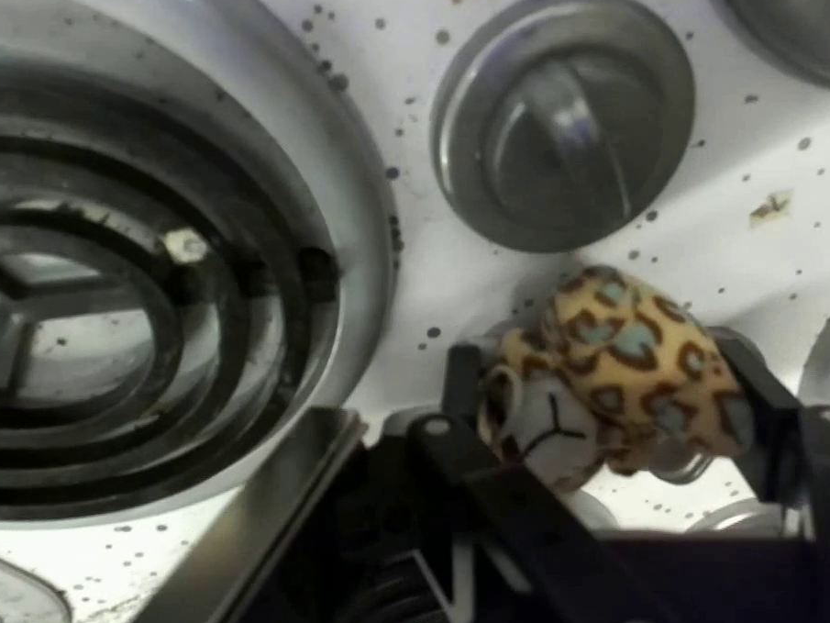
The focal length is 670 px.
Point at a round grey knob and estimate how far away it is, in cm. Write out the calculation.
Pixel: (566, 94)
Edge pixels: (471, 226), (652, 13)
Size in the image = sqrt((652 - 471)^2 + (226 - 13)^2) = 280 px
Actual size ≈ 5.0 cm
Distance from the camera = focal length * actual size / size in the image = 670 * 5.0 / 280 = 12.0 cm
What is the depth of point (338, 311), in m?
0.135
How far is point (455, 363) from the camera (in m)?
0.144
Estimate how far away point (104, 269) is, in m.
0.116
